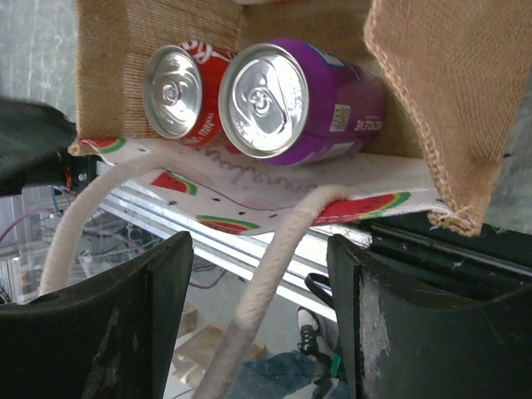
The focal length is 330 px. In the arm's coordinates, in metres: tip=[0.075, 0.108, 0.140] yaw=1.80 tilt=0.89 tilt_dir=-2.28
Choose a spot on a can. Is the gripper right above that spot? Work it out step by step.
Can: at (296, 104)
Where the gripper would land: (265, 234)
Offset right in the image ≈ 0.004 m
Offset up in the image ≈ 0.059 m
Image right, in the arm's axes = (cos(yaw), sin(yaw)) = (cos(1.80), sin(1.80)) = (-0.227, 0.974)
Image up, in the arm's axes = (-sin(yaw), cos(yaw)) = (-0.974, -0.227)
Move = offset right * image right + offset up * image up = 0.004 * (-0.227, 0.974) + 0.059 * (-0.974, -0.227) = (-0.058, -0.009) m
New position = tip + move = (0.075, 0.108) + (-0.058, -0.009) = (0.017, 0.099) m
Length of the move = sqrt((-0.058)^2 + (-0.009)^2) = 0.059 m
Lined up (within 0.02 m)? 0.059 >= 0.02, so no
